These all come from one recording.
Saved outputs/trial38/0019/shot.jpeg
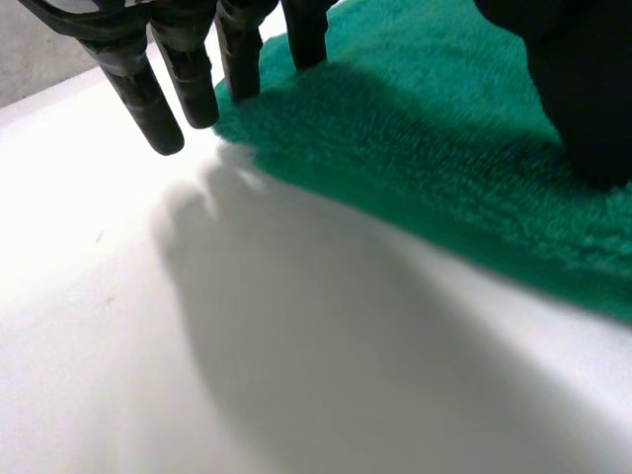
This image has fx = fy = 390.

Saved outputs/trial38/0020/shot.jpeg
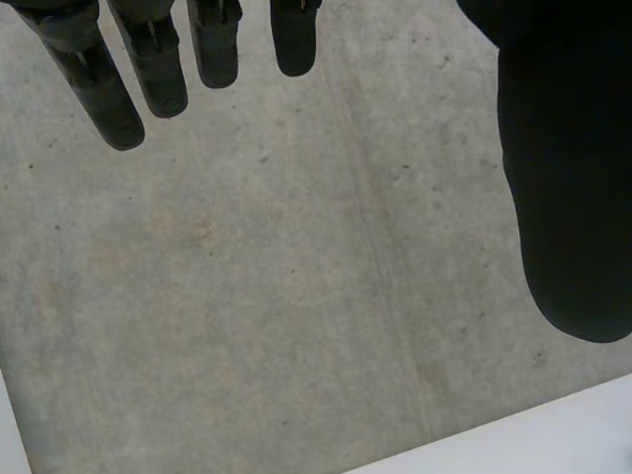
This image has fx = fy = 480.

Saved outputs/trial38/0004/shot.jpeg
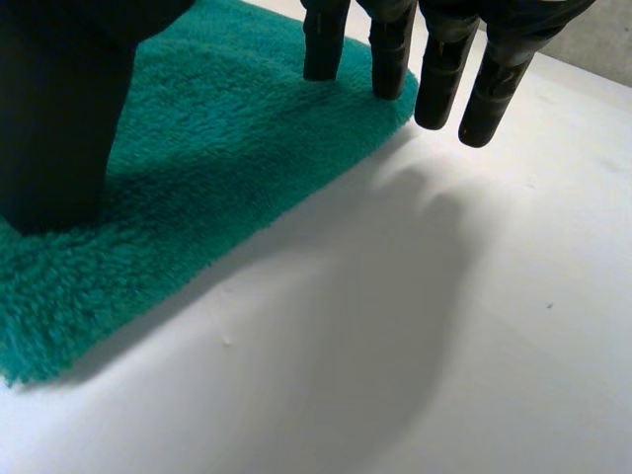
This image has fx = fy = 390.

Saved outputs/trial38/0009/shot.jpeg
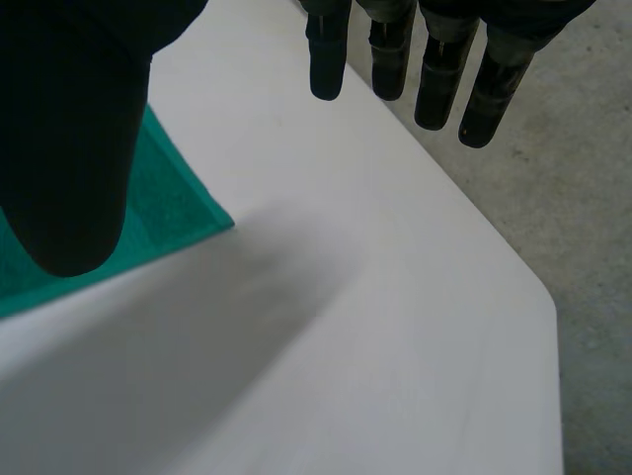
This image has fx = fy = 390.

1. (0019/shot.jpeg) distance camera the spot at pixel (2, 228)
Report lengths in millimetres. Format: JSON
{"result_mm": 326}
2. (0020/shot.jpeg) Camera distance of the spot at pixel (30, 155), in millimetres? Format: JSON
{"result_mm": 675}
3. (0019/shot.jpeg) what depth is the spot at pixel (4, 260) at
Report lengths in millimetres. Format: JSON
{"result_mm": 297}
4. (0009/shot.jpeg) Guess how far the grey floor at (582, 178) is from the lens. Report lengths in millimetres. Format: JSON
{"result_mm": 596}
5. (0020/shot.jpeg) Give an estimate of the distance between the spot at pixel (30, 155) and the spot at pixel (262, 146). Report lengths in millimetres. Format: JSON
{"result_mm": 329}
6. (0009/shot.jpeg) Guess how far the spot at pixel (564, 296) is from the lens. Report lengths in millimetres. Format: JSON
{"result_mm": 672}
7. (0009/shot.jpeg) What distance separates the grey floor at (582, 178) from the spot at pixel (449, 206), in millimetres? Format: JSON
{"result_mm": 210}
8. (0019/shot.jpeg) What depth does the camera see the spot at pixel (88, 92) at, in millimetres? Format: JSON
{"result_mm": 485}
